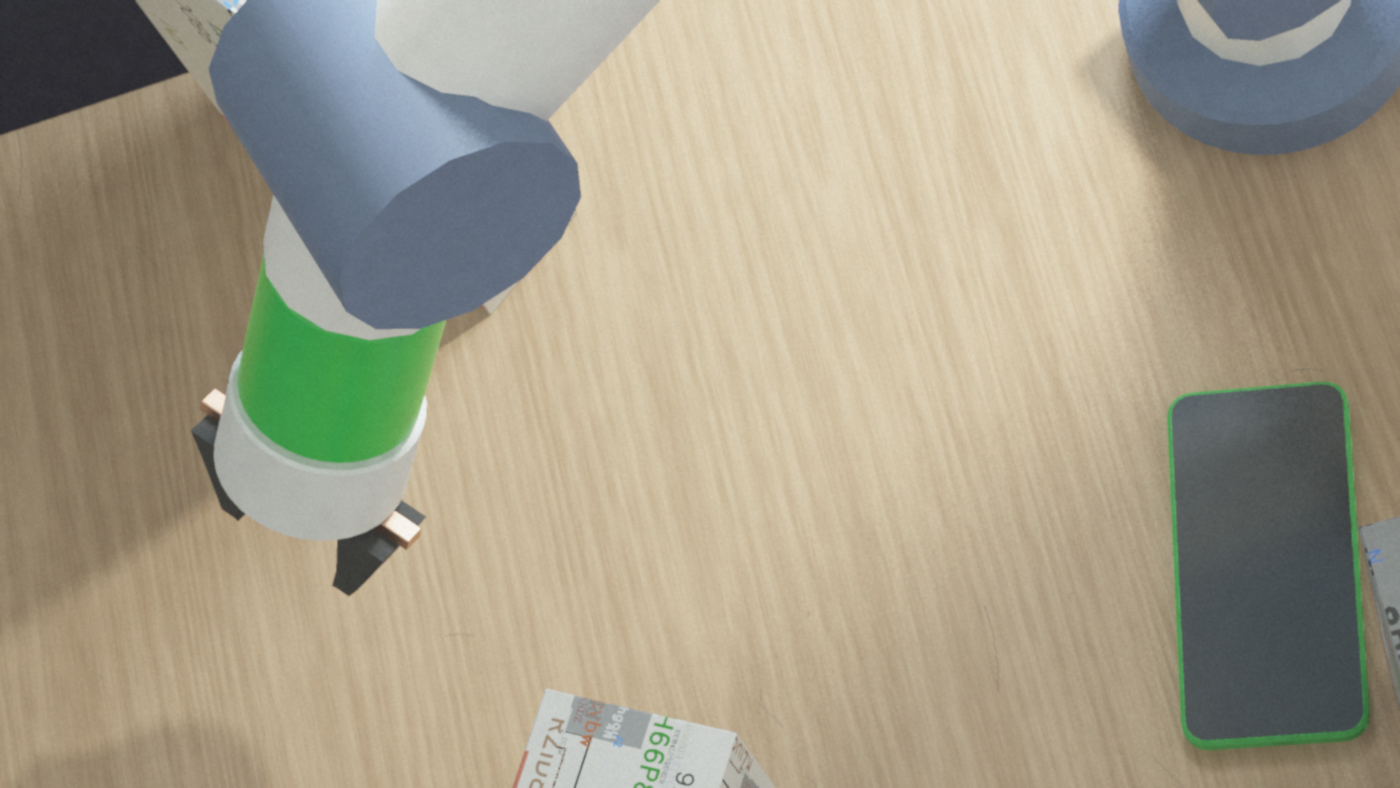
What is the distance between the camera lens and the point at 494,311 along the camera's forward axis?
1620 mm

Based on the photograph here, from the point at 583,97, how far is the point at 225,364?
19.6cm

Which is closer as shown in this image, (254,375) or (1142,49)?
(254,375)

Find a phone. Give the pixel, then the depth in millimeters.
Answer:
[1267, 567], 1482 millimeters

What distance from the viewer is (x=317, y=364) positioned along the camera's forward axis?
1356 mm

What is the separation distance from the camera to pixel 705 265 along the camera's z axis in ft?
5.26

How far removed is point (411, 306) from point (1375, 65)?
45.1 centimetres

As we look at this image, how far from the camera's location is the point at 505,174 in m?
1.27

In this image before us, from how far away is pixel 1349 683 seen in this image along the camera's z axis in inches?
57.31

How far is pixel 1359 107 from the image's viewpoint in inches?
60.69

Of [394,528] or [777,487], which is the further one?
[777,487]

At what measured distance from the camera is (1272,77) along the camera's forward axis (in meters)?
1.54

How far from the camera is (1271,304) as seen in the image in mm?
1536

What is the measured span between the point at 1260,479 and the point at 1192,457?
0.03m

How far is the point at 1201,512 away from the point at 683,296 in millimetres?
249

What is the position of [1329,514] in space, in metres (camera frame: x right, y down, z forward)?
(0.250, 0.048, 1.485)

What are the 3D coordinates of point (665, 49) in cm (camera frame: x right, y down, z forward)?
(-1.5, -15.2, 165.2)

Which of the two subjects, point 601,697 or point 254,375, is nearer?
point 254,375
